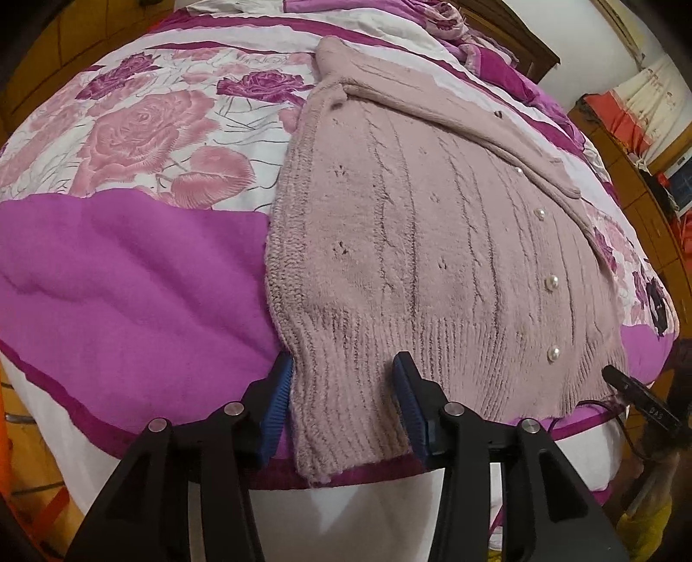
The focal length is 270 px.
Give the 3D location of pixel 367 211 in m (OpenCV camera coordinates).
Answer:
(0.012, -0.044, 0.143)

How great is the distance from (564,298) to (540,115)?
0.807m

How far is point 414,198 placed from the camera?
0.514ft

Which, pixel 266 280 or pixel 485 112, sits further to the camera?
pixel 485 112

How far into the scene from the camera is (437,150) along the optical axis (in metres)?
0.189

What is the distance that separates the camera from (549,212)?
0.225 metres

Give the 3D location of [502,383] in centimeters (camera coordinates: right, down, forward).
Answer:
(10.1, 6.0, 14.3)

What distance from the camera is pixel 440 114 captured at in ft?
0.694

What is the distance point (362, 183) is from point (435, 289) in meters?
0.075

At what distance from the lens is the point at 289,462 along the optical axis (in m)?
0.094

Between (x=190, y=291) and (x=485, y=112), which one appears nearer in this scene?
(x=190, y=291)

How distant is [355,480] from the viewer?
10.2 cm

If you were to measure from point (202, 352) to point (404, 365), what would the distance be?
8.3cm

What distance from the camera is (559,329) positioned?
0.175 metres

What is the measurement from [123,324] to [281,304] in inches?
2.94

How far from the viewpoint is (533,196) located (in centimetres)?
22.1

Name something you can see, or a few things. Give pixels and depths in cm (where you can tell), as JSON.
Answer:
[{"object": "dusty-pink knitted cardigan", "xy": [411, 225], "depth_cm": 14.9}, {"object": "floral bed cover", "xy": [130, 130]}]

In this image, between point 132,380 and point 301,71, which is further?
point 301,71
